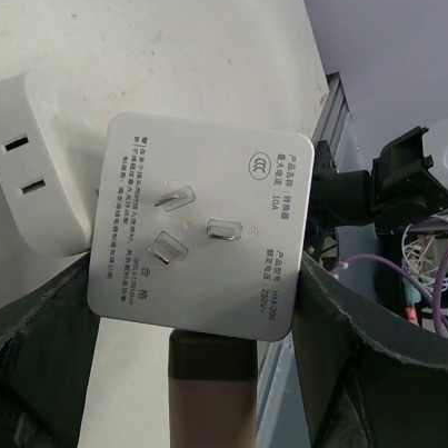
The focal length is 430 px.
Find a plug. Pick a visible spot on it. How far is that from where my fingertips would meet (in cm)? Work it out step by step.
Where the fingertips would meet: pixel (197, 256), depth ≈ 14.8 cm
Plug: pixel (203, 200), depth ≈ 12.1 cm
Ahead = object depth - fingertip depth = 12.1 - 14.8 = -2.7 cm
Right of the fingertips ≈ 0.3 cm
Down from the fingertips ≈ -2.0 cm
Straight-line distance = √(ahead² + right² + down²) = √((-2.7)² + 0.3² + (-2.0)²) = 3.4 cm
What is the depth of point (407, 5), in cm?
63.6
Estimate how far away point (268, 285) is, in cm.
12.0
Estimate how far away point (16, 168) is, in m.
0.115
